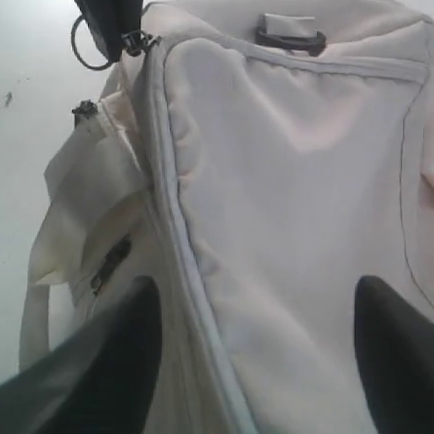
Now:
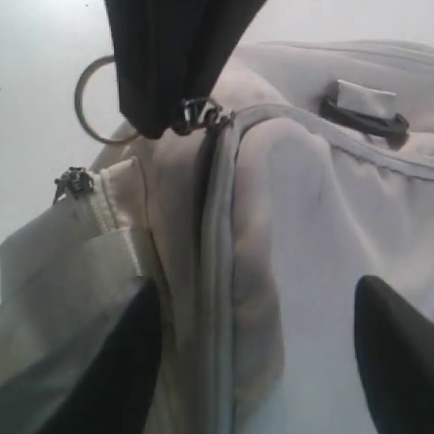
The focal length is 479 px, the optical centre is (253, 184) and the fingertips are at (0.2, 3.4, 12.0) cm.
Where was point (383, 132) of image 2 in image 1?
[304, 46]
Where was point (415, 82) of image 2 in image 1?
[332, 4]
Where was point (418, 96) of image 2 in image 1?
[337, 16]
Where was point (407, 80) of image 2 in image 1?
[325, 5]
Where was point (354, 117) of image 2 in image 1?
[280, 39]
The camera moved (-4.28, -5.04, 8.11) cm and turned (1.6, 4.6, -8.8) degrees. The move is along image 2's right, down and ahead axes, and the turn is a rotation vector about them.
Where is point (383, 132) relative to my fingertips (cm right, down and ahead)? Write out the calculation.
In image 1: (304, 46)
Lens distortion: small
With the camera's turn undone = (304, 46) rotated by (-1.6, -4.6, 8.8) degrees = (284, 68)
Parallax in x = 284 − 383 = -99 px
Pixels from centre = 284 − 253 = 31 px
Depth = (focal length × move right − pixels from centre × move ahead) / parallax = (479 × (-4.28) − 31 × 8.11) / (-99) = (-2050.12 − 251.41) / (-99) = -2301.53 / (-99) = 23.2 cm
Right of the camera = (x − centre x) × depth / focal length = (383 − 253) × 23.2 / 479 = 6.3 cm
Down from the camera = (y − centre y) × depth / focal length = (132 − 184) × 23.2 / 479 = -2.5 cm
From the fingertips = (right, down, depth) − fingertips = (6.3, -2.5, 23.2) − (0.2, 3.4, 12.0) = (6.1, -5.9, 11.2) cm
Is that point where the fingertips would close? no
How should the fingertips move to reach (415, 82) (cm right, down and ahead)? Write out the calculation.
In image 1: (332, 4)
Lens distortion: small
With the camera's turn undone = (332, 4) rotated by (-1.6, -4.6, 8.8) degrees = (317, 32)
Parallax in x = 317 − 415 = -98 px
Pixels from centre = 317 − 253 = 64 px
Depth = (focal length × move right − pixels from centre × move ahead) / parallax = (479 × (-4.28) − 64 × 8.11) / (-98) = (-2050.12 − 519.04) / (-98) = -2569.16 / (-98) = 26.2 cm
Right of the camera = (x − centre x) × depth / focal length = (415 − 253) × 26.2 / 479 = 8.9 cm
Down from the camera = (y − centre y) × depth / focal length = (82 − 184) × 26.2 / 479 = -5.6 cm
From the fingertips = (right, down, depth) − fingertips = (8.9, -5.6, 26.2) − (0.2, 3.4, 12.0) = (8.7, -9.0, 14.2) cm
Is that point where the fingertips would close? no
